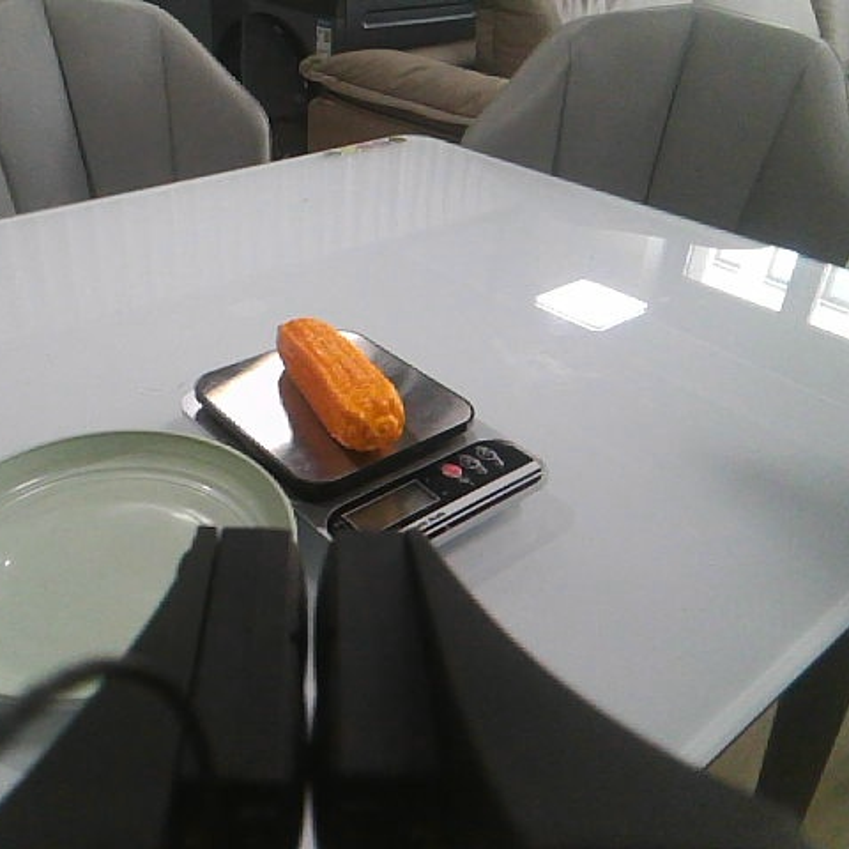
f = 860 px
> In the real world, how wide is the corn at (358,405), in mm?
I'd say 44 mm.
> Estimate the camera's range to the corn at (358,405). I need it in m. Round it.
Somewhere near 0.48 m.
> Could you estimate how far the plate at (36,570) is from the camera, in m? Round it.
The plate at (36,570) sits about 0.46 m away.
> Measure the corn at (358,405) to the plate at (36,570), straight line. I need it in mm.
About 191 mm, straight-line.
